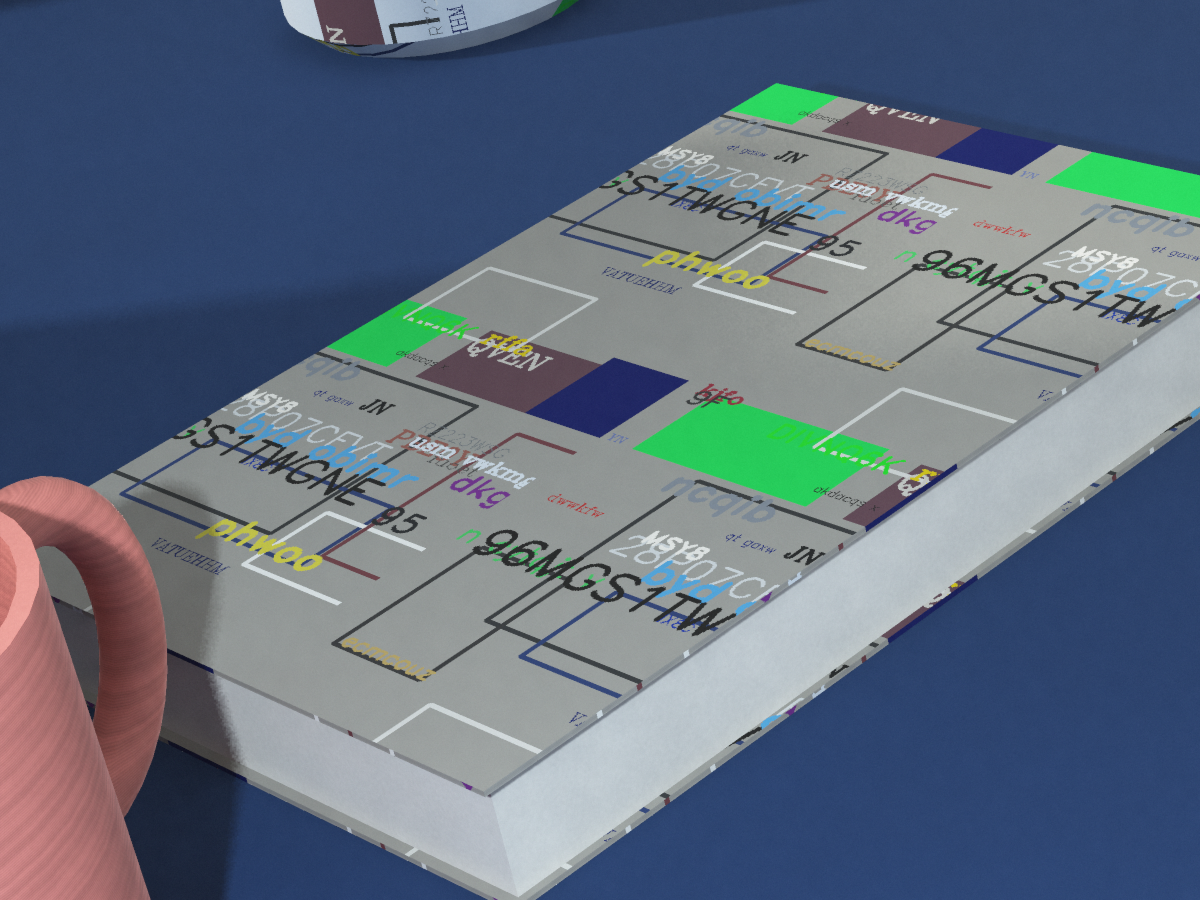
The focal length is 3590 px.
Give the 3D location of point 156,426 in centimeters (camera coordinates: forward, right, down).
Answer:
(67.5, -8.3, -0.4)

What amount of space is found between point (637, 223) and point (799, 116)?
0.153 ft

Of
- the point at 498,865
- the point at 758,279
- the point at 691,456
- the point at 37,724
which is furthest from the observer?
the point at 758,279

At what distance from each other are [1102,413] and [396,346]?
0.424 ft

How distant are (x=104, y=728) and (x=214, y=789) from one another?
0.04 meters

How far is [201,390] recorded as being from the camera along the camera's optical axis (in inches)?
26.95

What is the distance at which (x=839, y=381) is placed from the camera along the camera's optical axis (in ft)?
1.93

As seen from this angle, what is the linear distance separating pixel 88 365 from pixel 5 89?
0.539 feet

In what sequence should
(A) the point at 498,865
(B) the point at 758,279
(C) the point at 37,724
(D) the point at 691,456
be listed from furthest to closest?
(B) the point at 758,279, (D) the point at 691,456, (A) the point at 498,865, (C) the point at 37,724

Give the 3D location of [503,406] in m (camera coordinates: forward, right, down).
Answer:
(0.605, -0.016, -0.007)

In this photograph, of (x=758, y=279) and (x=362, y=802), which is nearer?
(x=362, y=802)

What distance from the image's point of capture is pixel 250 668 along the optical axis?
54.7cm

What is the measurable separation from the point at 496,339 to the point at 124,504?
0.07 metres

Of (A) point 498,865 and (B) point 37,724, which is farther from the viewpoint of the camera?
(A) point 498,865

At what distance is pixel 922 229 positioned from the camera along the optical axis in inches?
24.84

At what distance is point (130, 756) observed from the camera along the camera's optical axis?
52.6 cm

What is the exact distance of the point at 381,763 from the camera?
0.53 meters

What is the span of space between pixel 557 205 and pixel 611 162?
0.02 m

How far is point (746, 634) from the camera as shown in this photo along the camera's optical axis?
1.756 feet

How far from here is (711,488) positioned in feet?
1.86

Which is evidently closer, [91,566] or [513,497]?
[91,566]

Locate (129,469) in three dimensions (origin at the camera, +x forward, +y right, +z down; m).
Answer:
(0.614, -0.080, 0.003)

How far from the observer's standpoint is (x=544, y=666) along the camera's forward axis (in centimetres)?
52.9
